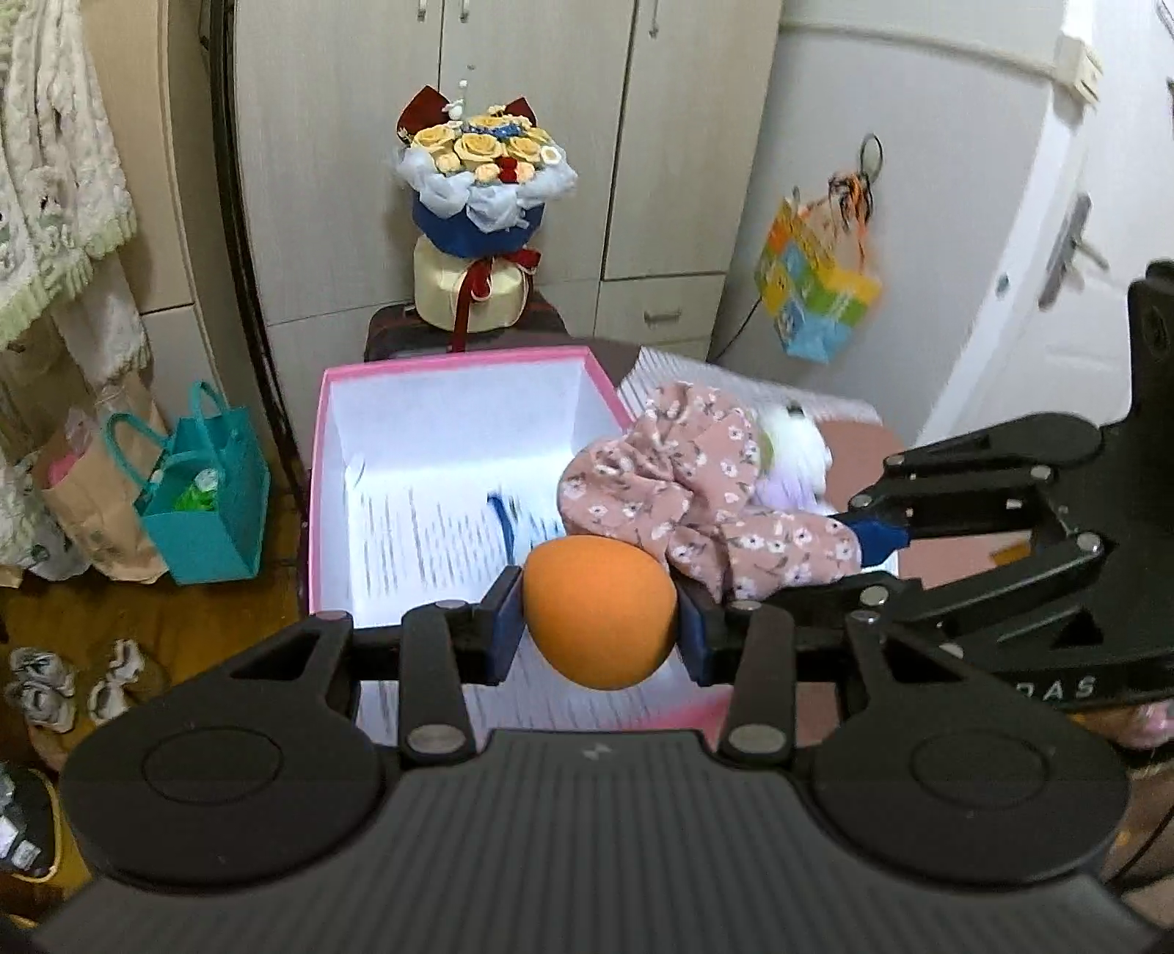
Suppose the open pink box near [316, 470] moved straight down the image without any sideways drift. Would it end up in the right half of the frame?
no
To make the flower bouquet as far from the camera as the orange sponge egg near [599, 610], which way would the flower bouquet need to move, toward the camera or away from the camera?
toward the camera
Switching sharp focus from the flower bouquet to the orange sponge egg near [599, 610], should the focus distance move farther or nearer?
nearer
